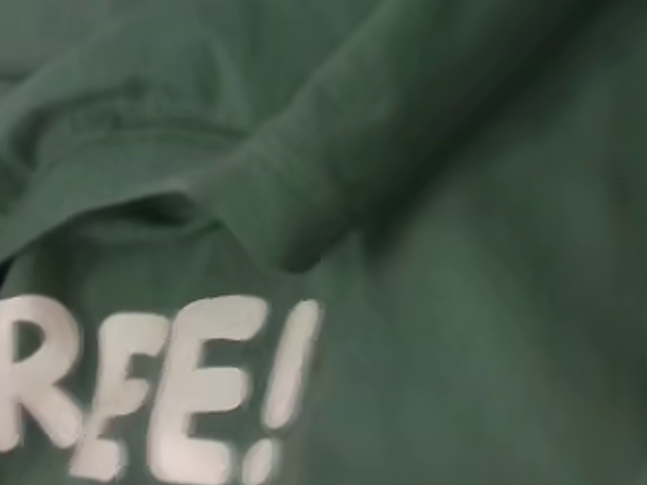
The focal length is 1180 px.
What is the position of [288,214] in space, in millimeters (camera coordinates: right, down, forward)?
(-10, -8, 333)

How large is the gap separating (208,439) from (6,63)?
0.196 m

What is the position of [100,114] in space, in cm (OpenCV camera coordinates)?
(-7.7, -4.5, 41.0)

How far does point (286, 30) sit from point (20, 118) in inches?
4.58

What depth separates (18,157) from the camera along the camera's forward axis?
42.8 cm

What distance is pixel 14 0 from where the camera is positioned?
0.473 meters

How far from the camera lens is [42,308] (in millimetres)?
410

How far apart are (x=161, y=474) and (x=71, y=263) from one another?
0.092 metres

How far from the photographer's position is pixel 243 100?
364 millimetres

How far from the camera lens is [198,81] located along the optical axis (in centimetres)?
37.9

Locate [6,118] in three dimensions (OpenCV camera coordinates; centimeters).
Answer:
(-11.4, -4.5, 42.7)

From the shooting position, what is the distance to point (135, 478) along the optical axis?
36.5cm

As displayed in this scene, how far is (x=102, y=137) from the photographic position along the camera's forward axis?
1.332 feet

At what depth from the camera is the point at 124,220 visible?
1.300 ft

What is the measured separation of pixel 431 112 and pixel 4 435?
19.3 cm

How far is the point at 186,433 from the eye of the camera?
0.356 meters
